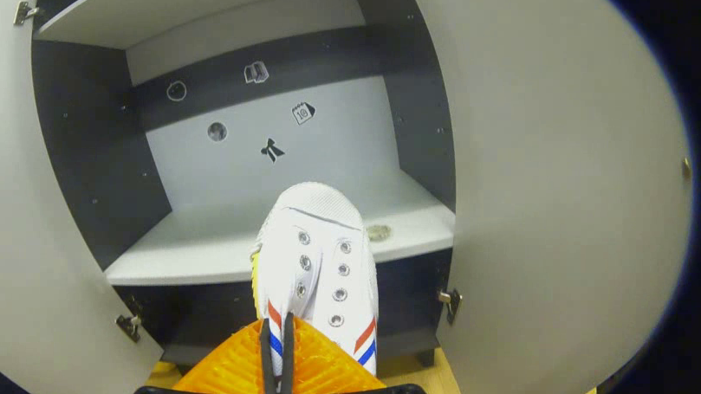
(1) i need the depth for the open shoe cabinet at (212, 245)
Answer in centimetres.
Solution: Close to 31.8 centimetres.
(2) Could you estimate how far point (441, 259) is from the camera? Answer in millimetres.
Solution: It's roughly 340 millimetres from the lens.
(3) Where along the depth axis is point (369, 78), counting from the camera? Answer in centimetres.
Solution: Looks like 46.6 centimetres.
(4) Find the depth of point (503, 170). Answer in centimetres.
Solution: Approximately 19.0 centimetres.
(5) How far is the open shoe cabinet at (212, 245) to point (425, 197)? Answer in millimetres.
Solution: Around 298 millimetres.
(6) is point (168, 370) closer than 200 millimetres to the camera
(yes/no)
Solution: No
